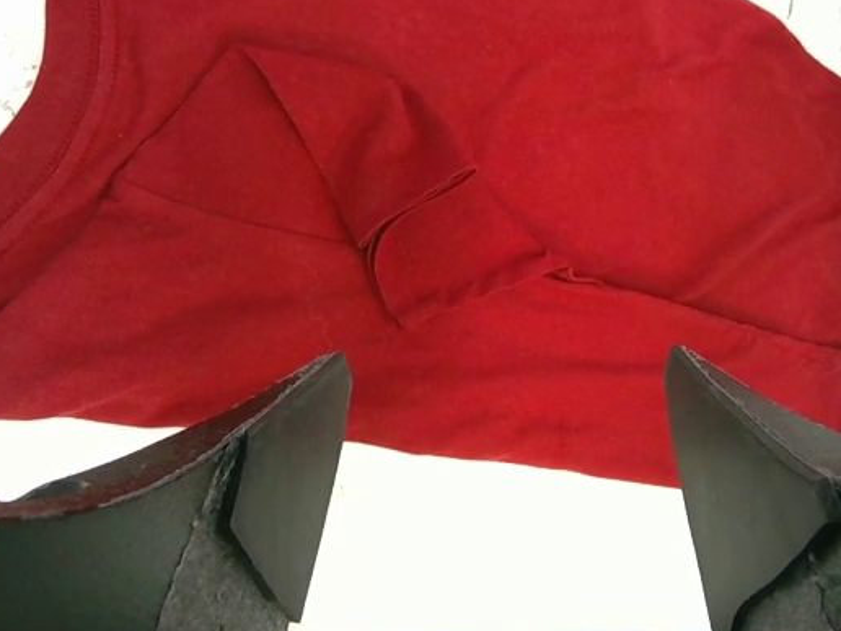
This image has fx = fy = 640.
Prompt: I need the approach-axis distance from the fingertips to the red t-shirt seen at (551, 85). Reply in plain English.
Response: The red t-shirt: 24.7 centimetres.

Prompt: How far across, left or right, is the red t-shirt from the jaws? Reply in plain English.
Response: 2.6 centimetres to the right, roughly.

